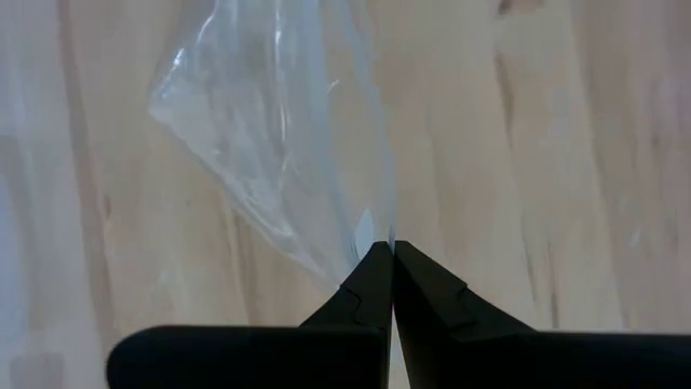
[request] what is distance of the wooden table at (x=561, y=129) to the camera
[reply] 194 millimeters
[request] So how far is the spot at pixel (x=330, y=79) from the wooden table at (x=561, y=129)?
[reply] 135 millimeters
[request] What's the distance to the spot at pixel (x=654, y=269) from the camera position?
[reply] 188 millimeters
[request] How far back from the lens is the spot at pixel (x=305, y=79)?
[reply] 215 millimeters
[request] From the camera, how far is the spot at pixel (x=328, y=309)?
[reply] 65 millimeters
